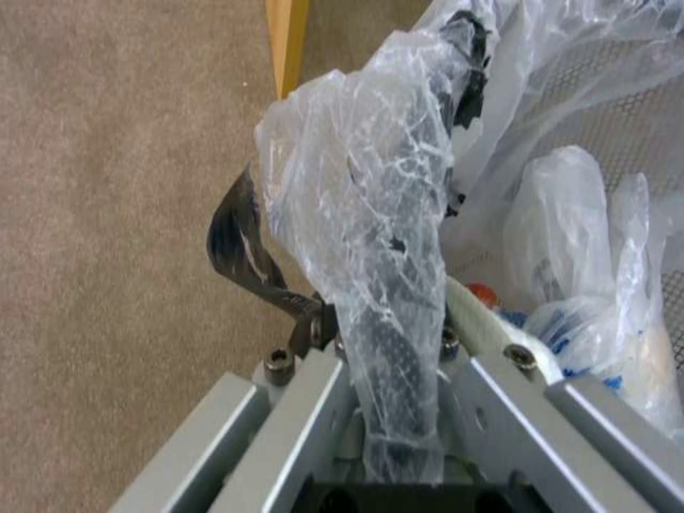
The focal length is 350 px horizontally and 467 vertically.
**Question:** Estimate the distance that separates pixel [561, 333] and pixel [571, 243].
Options: 14.1 cm | 8.8 cm | 5.6 cm | 3.5 cm
**Answer:** 3.5 cm

**Question:** In this photo, does pixel [625, 293] lie less than 8 cm from the point the shot was taken from?
Options: Yes | No
**Answer:** No

**Question:** What is the distance between the camera and pixel [22, 156]?
Options: 86.8 cm | 25.3 cm | 46.8 cm
**Answer:** 46.8 cm

**Question:** Along the viewing direction, how far away is pixel [189, 270]?
Options: 243.4 cm | 81.3 cm | 140.6 cm | 47.0 cm
**Answer:** 47.0 cm

**Question:** Camera-to-pixel [169, 140] range?
Options: 11.5 cm | 52.7 cm | 112.5 cm | 24.6 cm
**Answer:** 52.7 cm

